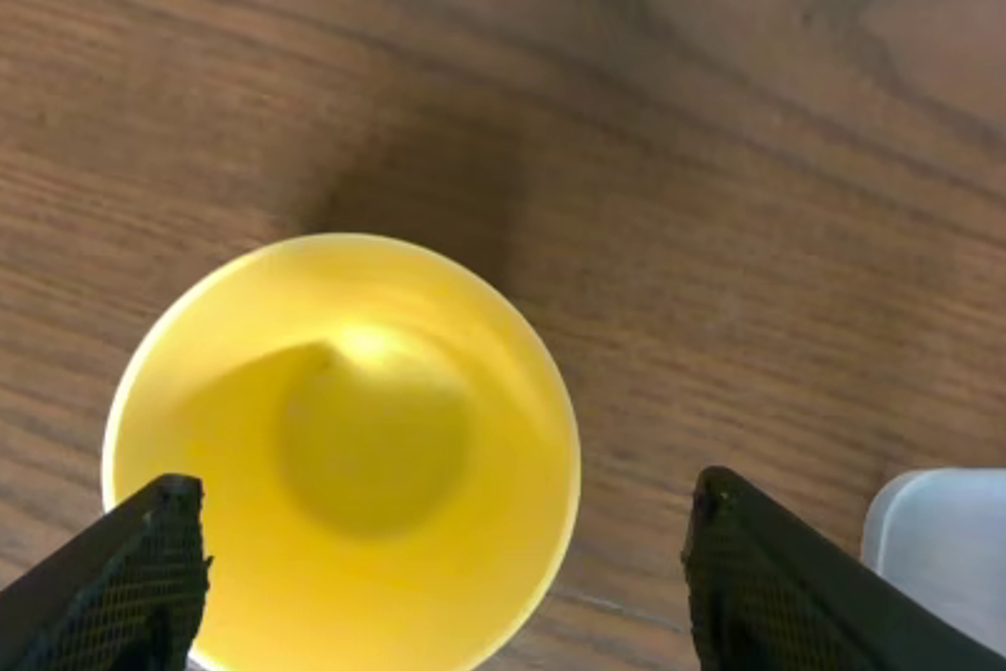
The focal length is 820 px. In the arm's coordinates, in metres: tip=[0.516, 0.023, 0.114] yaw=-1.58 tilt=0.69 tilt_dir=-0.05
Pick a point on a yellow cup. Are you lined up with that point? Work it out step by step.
Yellow cup: pixel (341, 386)
Going straight down, the gripper lands at: (410, 462)
Error right in the image: about -0.018 m
Error up in the image: about 0.019 m
Image right, in the arm's axes = (cos(yaw), sin(yaw)) = (cos(-1.58), sin(-1.58)) = (-0.009, -1.000)
Image up, in the arm's axes = (-sin(yaw), cos(yaw)) = (1.000, -0.009)
Move = error right * image right + error up * image up = -0.018 * (-0.009, -1.000) + 0.019 * (1.000, -0.009) = (0.019, 0.018) m
New position = tip + move = (0.516, 0.023) + (0.019, 0.018) = (0.535, 0.041) m
Distance to move = sqrt(0.019^2 + 0.018^2) = 0.026 m
Lined up (within 0.02 m)? 0.026 >= 0.02, so no
